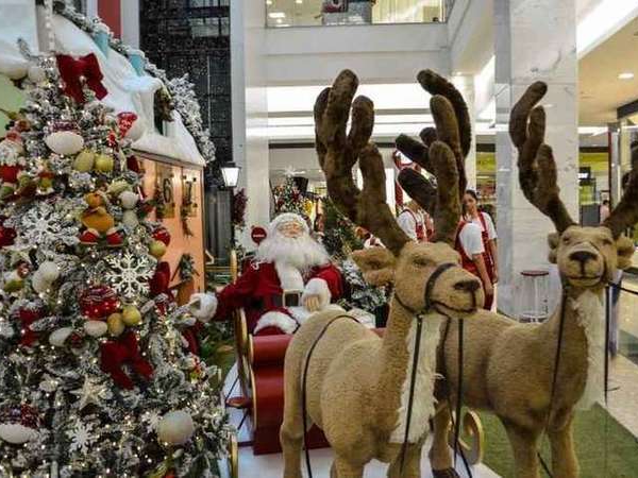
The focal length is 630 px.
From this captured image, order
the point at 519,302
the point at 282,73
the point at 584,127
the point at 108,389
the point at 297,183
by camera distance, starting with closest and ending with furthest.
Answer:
the point at 108,389, the point at 519,302, the point at 297,183, the point at 282,73, the point at 584,127

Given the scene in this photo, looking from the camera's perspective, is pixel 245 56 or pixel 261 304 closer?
pixel 261 304

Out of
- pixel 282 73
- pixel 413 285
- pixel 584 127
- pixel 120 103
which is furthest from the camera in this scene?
pixel 584 127

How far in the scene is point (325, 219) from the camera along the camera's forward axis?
6.79m

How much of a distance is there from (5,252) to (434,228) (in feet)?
6.64

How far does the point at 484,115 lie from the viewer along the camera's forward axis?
1650 centimetres

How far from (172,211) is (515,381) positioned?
579 centimetres

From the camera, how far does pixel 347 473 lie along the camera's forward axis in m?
2.23

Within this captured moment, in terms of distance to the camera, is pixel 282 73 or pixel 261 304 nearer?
pixel 261 304

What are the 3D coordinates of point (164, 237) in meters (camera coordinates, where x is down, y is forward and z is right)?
(-0.01, 3.28, -0.80)

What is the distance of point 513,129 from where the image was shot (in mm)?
2847

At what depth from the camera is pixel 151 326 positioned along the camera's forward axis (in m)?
3.07

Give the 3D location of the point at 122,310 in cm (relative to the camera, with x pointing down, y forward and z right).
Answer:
(33, 290, -90)

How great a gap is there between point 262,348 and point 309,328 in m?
0.99

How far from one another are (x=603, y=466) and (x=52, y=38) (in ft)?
16.2

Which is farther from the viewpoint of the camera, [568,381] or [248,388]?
[248,388]

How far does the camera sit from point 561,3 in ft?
24.3

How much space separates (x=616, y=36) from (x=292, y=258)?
6.17 meters

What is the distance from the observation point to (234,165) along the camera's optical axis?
904cm

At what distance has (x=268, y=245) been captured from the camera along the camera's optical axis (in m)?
4.53

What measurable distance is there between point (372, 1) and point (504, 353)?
13092 millimetres

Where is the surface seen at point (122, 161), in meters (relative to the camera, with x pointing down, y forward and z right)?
(-0.38, 3.12, -0.97)

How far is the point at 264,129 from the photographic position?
14.7 meters
